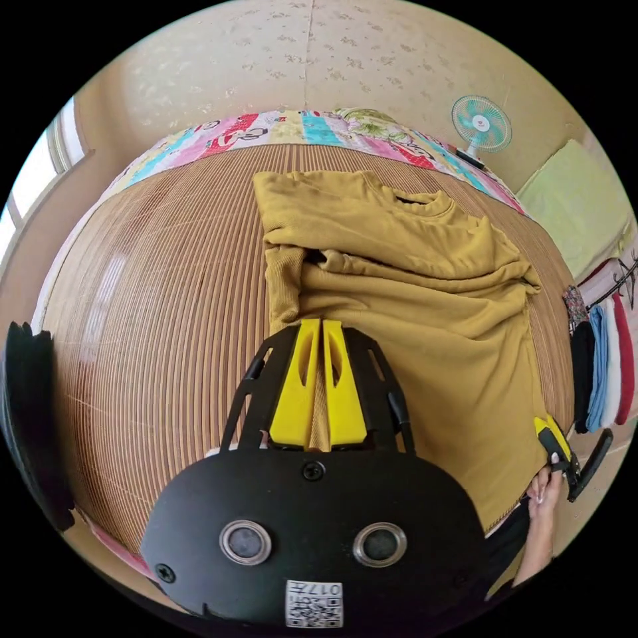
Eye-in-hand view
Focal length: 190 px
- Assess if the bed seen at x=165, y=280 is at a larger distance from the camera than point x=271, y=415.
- yes
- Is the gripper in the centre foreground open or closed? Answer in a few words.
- Closed or nearly closed
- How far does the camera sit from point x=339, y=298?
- Around 156 mm.
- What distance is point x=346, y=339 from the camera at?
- Looks like 105 mm.
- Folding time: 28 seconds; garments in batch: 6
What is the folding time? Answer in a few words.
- 28 seconds
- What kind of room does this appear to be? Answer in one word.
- Bedroom
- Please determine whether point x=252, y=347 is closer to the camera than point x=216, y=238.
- yes
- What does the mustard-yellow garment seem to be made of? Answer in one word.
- Fabric
